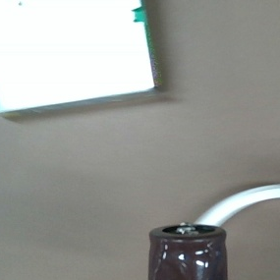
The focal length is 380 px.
**Question:** Pixel (279, 154) — depth? A rough figure will do.
**Answer:** 11in, roughly.

**Question:** The dark brown electrolytic capacitor @ (189, 270) — depth? A rough figure will do.
**Answer:** 5in, roughly.

**Question:** Pixel (64, 129) — depth? A rough figure will do.
**Answer:** 12in, roughly.

**Question:** Pixel (53, 169) — depth? A rough figure will do.
**Answer:** 12in, roughly.

